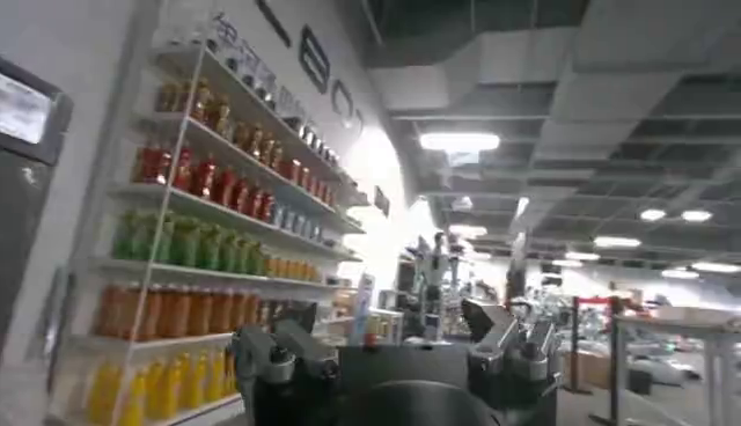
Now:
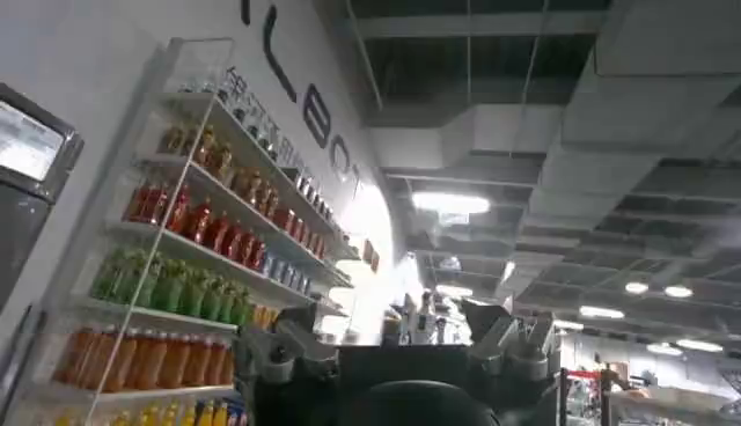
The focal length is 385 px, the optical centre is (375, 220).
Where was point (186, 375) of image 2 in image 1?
[213, 323]
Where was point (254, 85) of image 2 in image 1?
[243, 31]
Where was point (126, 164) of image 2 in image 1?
[126, 125]
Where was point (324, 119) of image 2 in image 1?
[322, 63]
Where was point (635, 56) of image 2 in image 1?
out of view
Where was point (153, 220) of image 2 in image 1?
[160, 179]
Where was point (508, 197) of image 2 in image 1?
[519, 131]
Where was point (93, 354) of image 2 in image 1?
[122, 309]
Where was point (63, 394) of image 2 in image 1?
[101, 344]
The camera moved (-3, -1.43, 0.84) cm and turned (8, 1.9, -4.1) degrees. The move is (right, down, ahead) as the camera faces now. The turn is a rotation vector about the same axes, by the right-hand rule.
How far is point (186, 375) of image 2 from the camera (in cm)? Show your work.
In image 1: (213, 323)
Lens distortion: small
With the camera's turn undone = (213, 323) rotated by (-8, -1.9, 4.1) degrees = (180, 372)
Shift in x = 180 - 186 = -6 px, too small to triangulate
Depth by eye: about 160.8 cm
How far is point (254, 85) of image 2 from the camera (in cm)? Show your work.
In image 1: (243, 31)
Lens distortion: small
With the camera's turn undone = (243, 31) rotated by (-8, -1.9, 4.1) degrees = (248, 83)
Shift in x = 248 - 254 = -6 px, too small to triangulate
Depth by eye: about 262.7 cm
